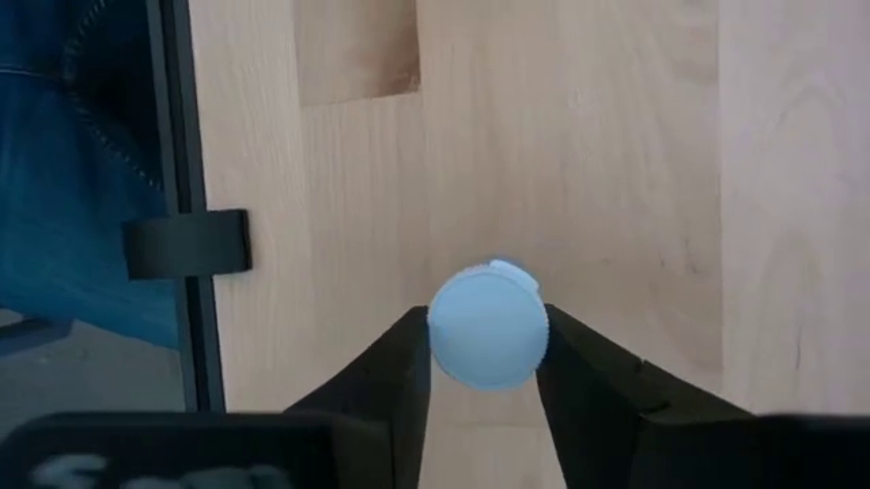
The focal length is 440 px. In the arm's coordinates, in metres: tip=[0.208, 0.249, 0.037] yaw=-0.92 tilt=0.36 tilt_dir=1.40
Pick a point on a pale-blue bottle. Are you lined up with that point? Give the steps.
Pale-blue bottle: at (488, 330)
Where the gripper would land: (479, 321)
Error right in the picture ≈ 0.004 m
Error up in the picture ≈ 0.002 m
Picture right, in the arm's axes = (cos(yaw), sin(yaw)) = (cos(-0.92), sin(-0.92)) = (0.606, -0.796)
Picture up, in the arm's axes = (-sin(yaw), cos(yaw)) = (0.796, 0.606)
Move = error right · picture right + error up · picture up = 0.004 · (0.606, -0.796) + 0.002 · (0.796, 0.606) = (0.004, -0.002) m
Target = tip + move = (0.208, 0.249) + (0.004, -0.002) = (0.212, 0.247) m
Distance to move = √(0.004² + (-0.002)²) = 0.004 m
Lined up (within 0.02 m)? 0.004 < 0.02, so yes
